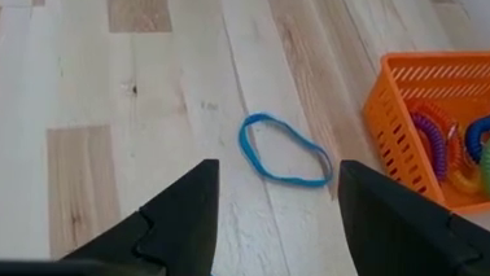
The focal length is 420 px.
What's the range from the camera to the orange tray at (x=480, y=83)?
approx. 34.1cm
Does the orange tray appear on the right-hand side relative to the gripper? Reply YES or NO.
YES
